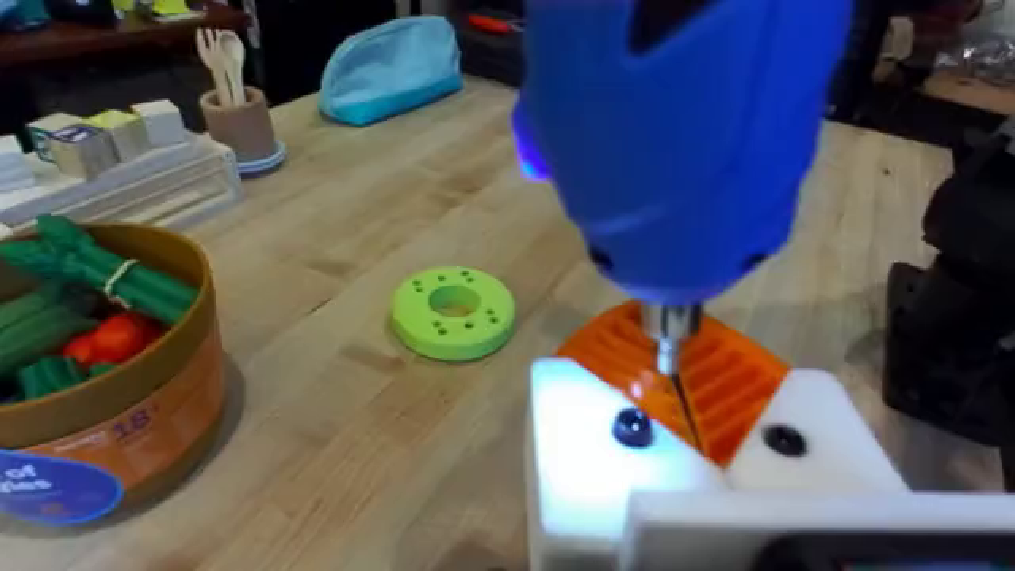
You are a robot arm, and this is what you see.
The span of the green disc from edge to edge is 8.6cm.
